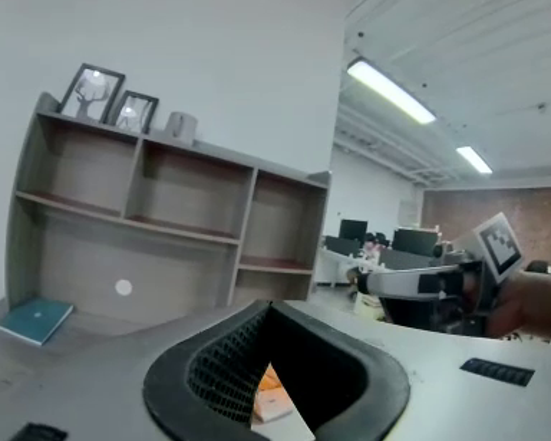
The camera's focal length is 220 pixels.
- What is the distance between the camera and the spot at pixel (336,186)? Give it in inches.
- approximately 157.1 inches
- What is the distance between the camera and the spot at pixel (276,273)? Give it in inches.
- approximately 30.4 inches
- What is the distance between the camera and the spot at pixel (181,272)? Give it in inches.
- approximately 25.1 inches
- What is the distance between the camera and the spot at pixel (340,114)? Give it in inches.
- approximately 111.7 inches
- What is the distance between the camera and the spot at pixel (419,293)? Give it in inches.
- approximately 8.3 inches
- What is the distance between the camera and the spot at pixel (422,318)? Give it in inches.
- approximately 9.4 inches
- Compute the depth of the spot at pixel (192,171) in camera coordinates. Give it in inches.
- approximately 24.8 inches
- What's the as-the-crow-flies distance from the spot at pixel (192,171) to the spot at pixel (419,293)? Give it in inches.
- approximately 24.8 inches
